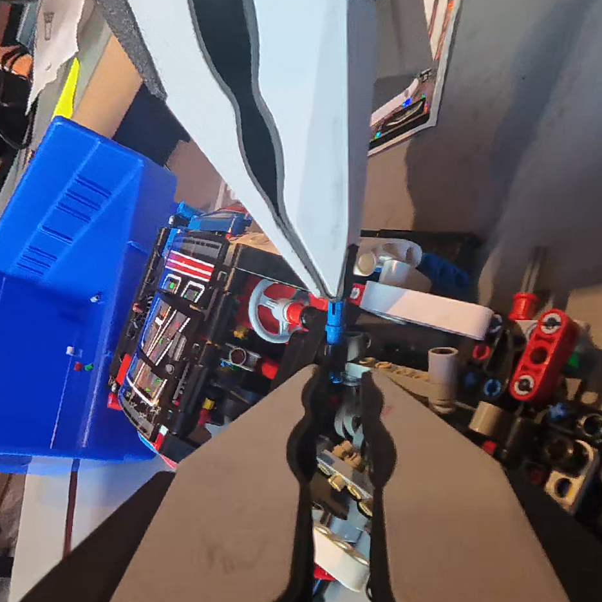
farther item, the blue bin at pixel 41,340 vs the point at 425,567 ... The blue bin at pixel 41,340.
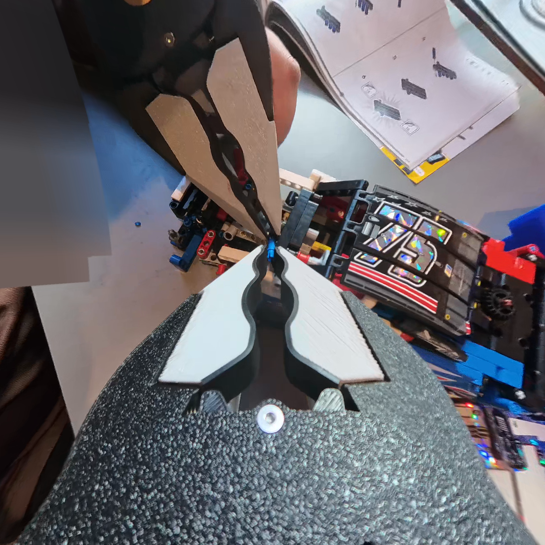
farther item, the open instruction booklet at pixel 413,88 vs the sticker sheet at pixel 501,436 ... The open instruction booklet.
